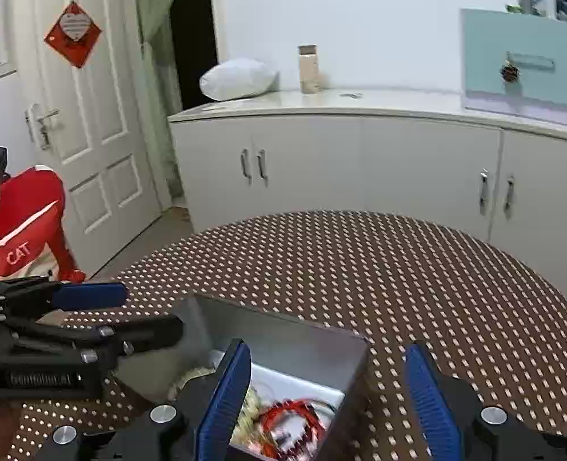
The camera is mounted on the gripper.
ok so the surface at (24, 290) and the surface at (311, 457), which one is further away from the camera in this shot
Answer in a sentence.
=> Of the surface at (24, 290) and the surface at (311, 457), the one sitting further away is the surface at (24, 290).
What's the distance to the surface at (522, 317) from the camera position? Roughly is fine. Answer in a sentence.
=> The depth of the surface at (522, 317) is 26 cm.
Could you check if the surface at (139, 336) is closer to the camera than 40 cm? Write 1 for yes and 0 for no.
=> 1
